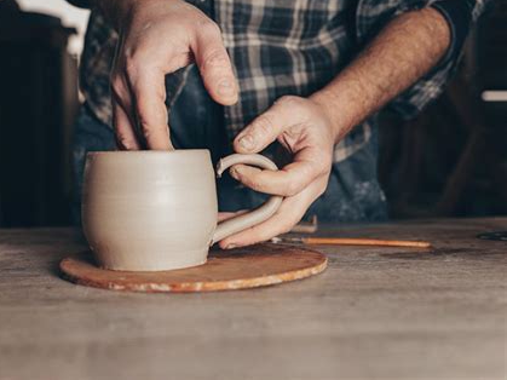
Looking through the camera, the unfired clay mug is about 889mm away.
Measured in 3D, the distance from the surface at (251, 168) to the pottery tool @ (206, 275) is 120mm.
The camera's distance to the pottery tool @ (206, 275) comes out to 874mm.
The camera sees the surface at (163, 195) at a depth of 890mm.
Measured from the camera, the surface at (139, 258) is 896mm away.
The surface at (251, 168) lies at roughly 962mm from the camera.
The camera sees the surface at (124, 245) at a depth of 893mm.
